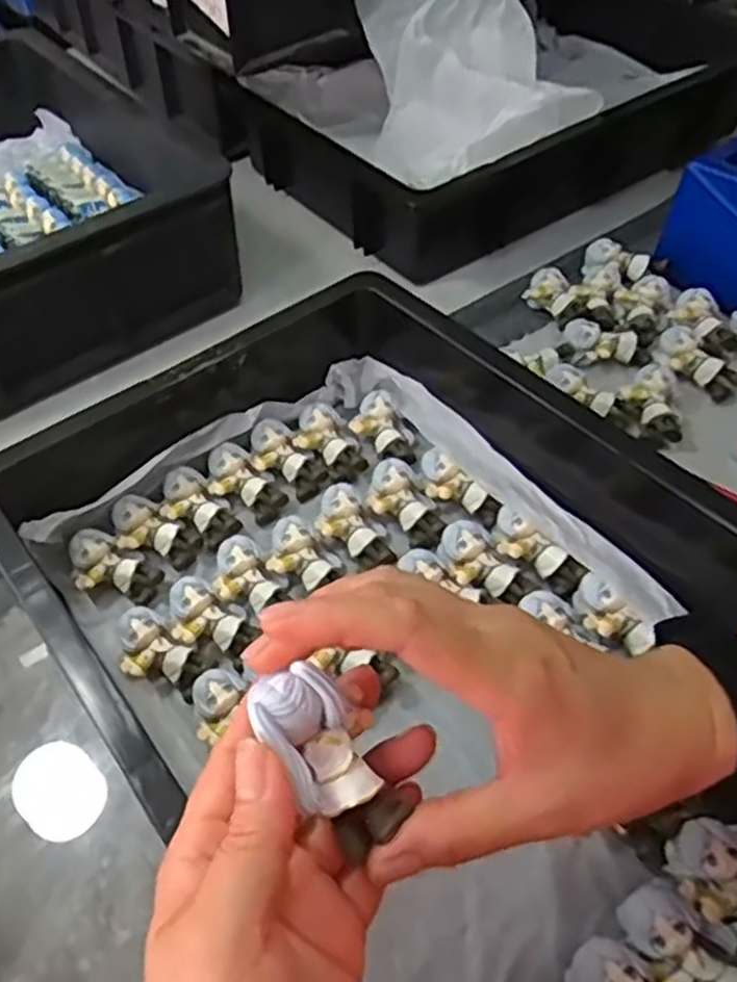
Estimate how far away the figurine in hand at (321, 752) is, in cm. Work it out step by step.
Opposite edges: (267, 675), (383, 844)
Physical span ~ 6.7 cm
Span in pixels = sqrt((383 - 267)**2 + (844 - 675)**2) = 205 px
Focal length ~ 790 px
Distance = focal length * physical span / span in pixels = 790 * 6.7 / 205 = 25.8 cm
